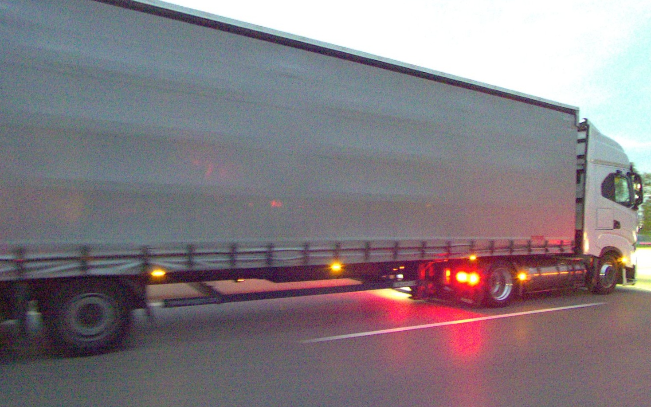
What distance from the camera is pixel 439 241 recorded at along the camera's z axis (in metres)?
7.17

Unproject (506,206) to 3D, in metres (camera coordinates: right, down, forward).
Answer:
(3.41, 0.06, 8.05)

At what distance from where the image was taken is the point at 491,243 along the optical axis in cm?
786

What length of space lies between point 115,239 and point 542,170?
25.9ft

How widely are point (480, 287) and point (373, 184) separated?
3124mm

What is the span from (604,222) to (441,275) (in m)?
5.06

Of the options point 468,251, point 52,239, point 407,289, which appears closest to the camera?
point 52,239

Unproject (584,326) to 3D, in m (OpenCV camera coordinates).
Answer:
(4.00, 1.82, 6.46)

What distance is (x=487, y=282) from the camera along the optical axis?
803 cm

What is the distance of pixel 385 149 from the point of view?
6.81 metres

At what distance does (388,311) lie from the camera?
24.6 feet

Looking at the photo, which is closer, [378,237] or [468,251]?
[378,237]

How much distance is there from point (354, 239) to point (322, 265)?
630 mm

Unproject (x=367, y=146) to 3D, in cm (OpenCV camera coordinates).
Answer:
(65, -83, 664)

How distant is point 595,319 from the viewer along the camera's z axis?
7056 mm

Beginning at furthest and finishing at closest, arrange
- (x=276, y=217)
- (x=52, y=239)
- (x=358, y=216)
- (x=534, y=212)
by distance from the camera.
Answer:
(x=534, y=212)
(x=358, y=216)
(x=276, y=217)
(x=52, y=239)

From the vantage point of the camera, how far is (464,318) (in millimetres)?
7166

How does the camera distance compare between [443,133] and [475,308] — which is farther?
[475,308]

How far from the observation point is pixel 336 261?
635cm

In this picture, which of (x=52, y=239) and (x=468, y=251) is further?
(x=468, y=251)

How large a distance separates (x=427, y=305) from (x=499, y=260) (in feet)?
7.97

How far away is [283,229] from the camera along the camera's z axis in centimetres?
606

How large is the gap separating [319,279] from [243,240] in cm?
128
